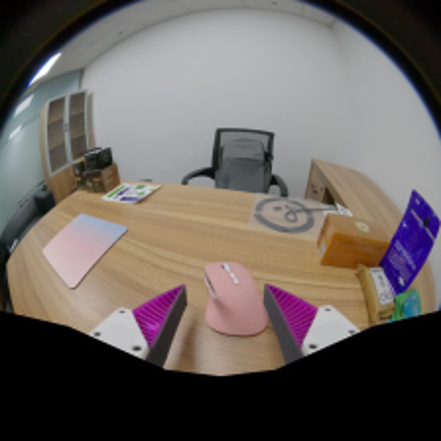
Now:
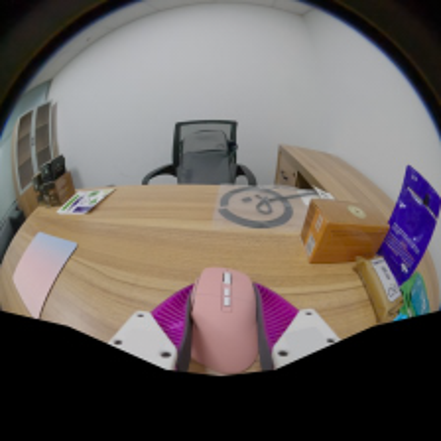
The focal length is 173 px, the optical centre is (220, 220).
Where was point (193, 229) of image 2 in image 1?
[232, 227]
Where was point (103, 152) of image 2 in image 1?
[142, 147]
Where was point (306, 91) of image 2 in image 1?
[339, 107]
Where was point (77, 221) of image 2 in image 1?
[126, 209]
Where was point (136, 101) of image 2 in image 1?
[178, 102]
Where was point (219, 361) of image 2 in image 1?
[245, 316]
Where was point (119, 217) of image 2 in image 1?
[168, 210]
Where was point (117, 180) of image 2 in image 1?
[154, 175]
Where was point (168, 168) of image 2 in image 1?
[207, 171]
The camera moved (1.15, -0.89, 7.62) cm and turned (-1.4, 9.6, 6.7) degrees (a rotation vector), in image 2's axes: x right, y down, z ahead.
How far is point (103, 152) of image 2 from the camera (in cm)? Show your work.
Match in image 1: (142, 147)
Lens distortion: too large to triangulate
Depth ≈ 149.7 cm
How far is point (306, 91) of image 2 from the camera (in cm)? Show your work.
Match in image 1: (339, 107)
Lens distortion: too large to triangulate
Depth ≈ 104.1 cm
